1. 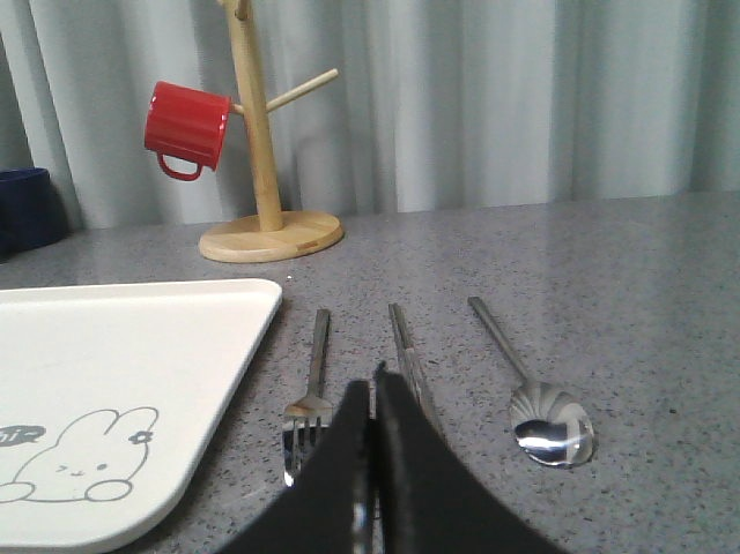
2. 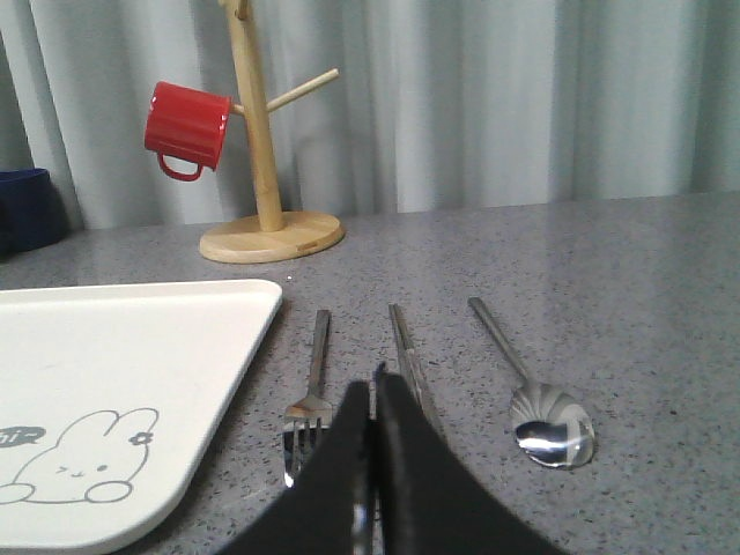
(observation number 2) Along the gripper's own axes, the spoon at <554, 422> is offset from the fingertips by 8.7 centimetres right, 9.8 centimetres down and 13.5 centimetres forward.
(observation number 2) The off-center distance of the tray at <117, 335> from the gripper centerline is 18.1 centimetres left.
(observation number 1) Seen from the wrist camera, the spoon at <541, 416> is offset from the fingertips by 8.3 centimetres right.
